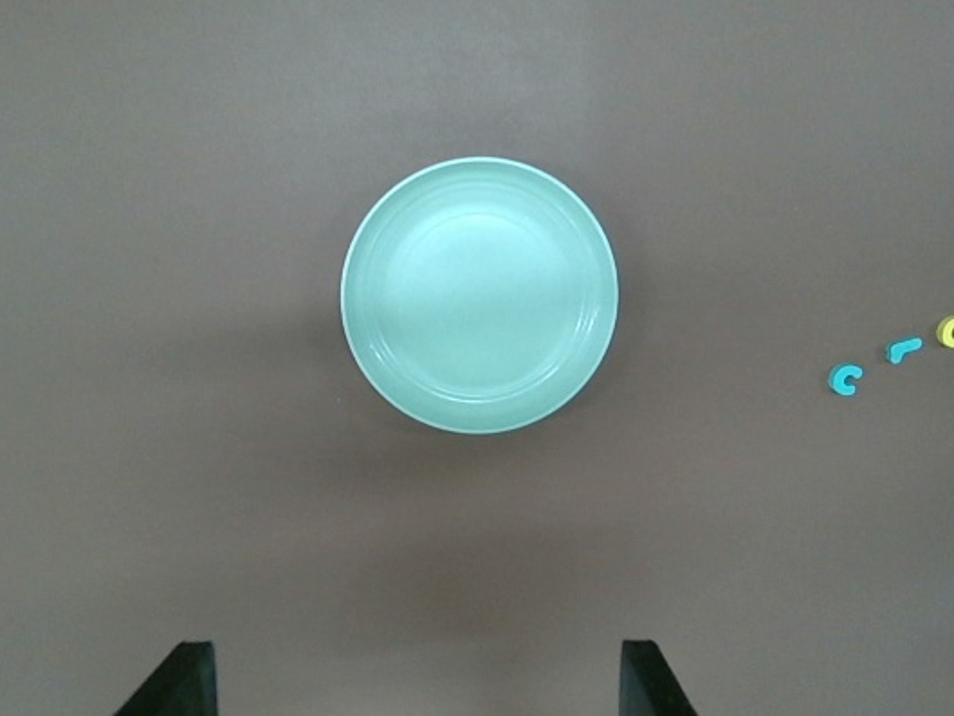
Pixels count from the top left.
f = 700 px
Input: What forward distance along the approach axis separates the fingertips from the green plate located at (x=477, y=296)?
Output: Approximately 36.1 cm.
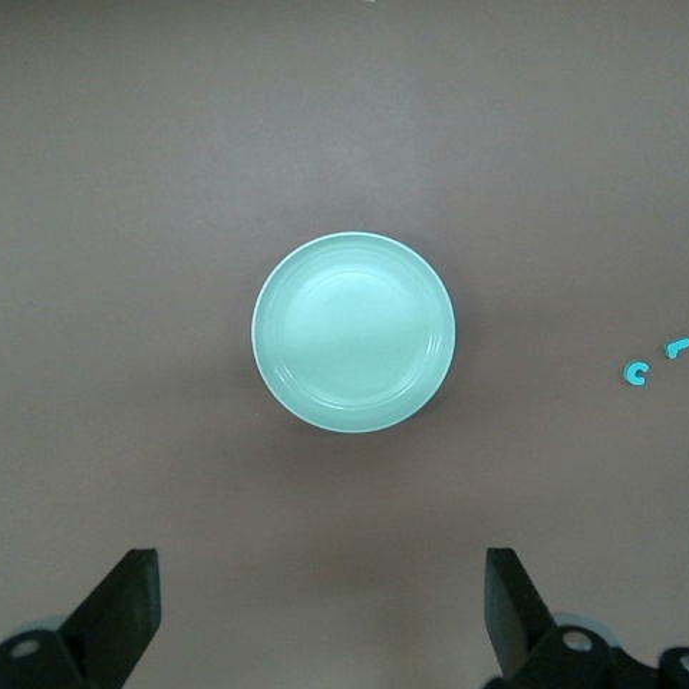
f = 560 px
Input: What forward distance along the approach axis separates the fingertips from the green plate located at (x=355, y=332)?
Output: Approximately 40.0 cm.
